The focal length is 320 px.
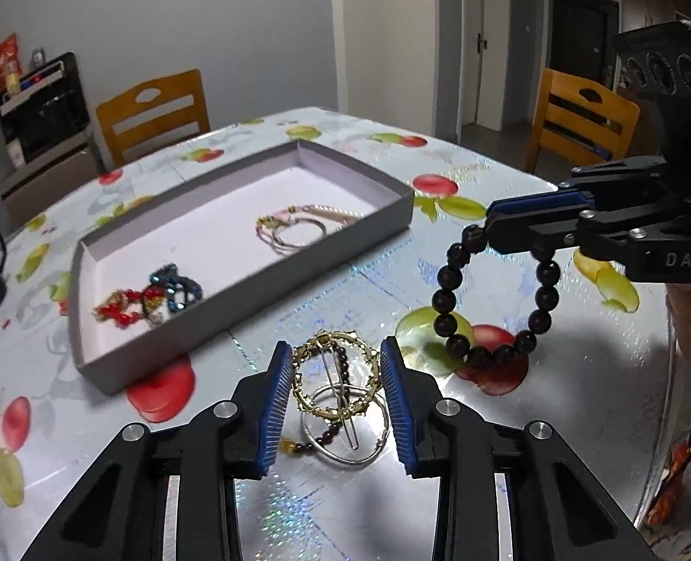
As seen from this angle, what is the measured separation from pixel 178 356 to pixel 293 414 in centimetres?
9.2

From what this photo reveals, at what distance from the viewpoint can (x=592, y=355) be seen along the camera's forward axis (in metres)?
0.170

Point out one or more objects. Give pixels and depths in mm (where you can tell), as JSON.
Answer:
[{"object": "pink cord", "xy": [276, 219]}, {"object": "dispenser", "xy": [43, 105]}, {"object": "table", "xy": [573, 399], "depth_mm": 150}, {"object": "shallow grey tray", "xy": [256, 287], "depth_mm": 200}, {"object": "purple bead string", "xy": [325, 438]}, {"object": "dark bead bracelet", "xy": [494, 303]}]

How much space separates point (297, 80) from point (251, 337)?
1597mm

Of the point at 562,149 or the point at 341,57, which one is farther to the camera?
the point at 341,57

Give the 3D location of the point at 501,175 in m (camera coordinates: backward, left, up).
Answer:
(-0.364, -0.207, 0.137)

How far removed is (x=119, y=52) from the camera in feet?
2.519

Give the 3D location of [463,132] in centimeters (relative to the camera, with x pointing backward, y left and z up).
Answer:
(-277.7, -119.3, 148.0)

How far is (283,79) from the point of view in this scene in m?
1.332

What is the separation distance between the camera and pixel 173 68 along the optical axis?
97.4 cm

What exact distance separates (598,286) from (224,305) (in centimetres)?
30.4

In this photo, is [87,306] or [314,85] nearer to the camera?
[87,306]

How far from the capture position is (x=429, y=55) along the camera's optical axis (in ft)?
5.911

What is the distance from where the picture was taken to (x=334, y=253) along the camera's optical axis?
0.233 metres

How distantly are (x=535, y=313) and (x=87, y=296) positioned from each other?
347mm

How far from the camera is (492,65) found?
2481 millimetres

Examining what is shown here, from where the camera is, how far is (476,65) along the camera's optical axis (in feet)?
8.245
